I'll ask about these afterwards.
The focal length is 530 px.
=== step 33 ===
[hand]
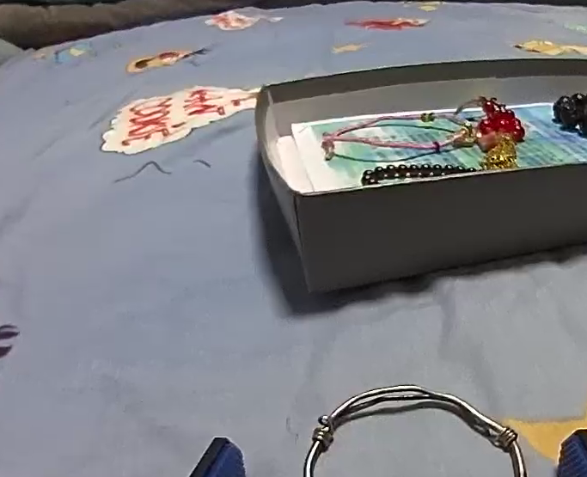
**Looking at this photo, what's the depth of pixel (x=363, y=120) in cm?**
It's about 33.4 centimeters away.

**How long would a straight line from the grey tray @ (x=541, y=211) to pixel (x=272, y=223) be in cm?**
They're about 11.4 centimeters apart.

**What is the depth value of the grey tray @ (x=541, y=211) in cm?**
Maybe 17.0 centimeters.

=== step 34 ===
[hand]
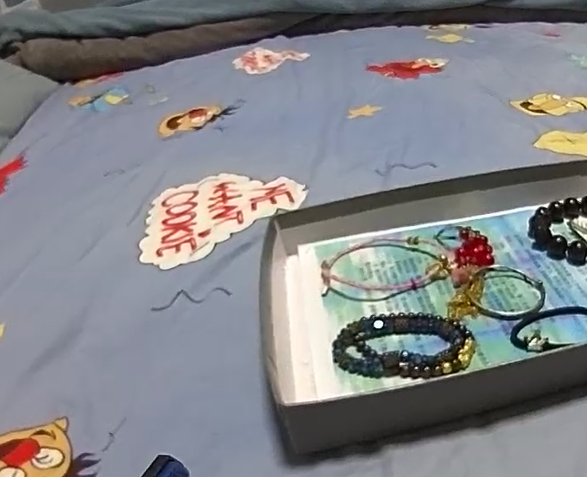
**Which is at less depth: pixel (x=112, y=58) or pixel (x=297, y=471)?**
Pixel (x=297, y=471), I think.

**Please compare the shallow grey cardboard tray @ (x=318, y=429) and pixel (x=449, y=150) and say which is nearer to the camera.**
Closer: the shallow grey cardboard tray @ (x=318, y=429)

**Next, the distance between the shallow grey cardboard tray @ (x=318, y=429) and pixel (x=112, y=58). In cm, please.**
Best guess: 113.1 centimeters.

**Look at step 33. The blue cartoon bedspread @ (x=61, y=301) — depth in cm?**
Somewhere near 19.9 centimeters.

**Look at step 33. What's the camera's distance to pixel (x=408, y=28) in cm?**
Pixel (x=408, y=28) sits about 72.0 centimeters away.

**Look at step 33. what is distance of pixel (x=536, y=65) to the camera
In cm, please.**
That's 33.7 centimeters.

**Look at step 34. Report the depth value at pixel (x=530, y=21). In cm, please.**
Close to 107.6 centimeters.

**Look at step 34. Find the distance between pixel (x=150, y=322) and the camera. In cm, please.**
I'd estimate 35.7 centimeters.

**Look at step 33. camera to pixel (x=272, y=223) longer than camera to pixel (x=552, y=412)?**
Yes.

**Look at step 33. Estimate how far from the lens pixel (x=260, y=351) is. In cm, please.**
15.7 centimeters or so.

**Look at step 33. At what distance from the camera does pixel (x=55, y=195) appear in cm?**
Maybe 29.8 centimeters.

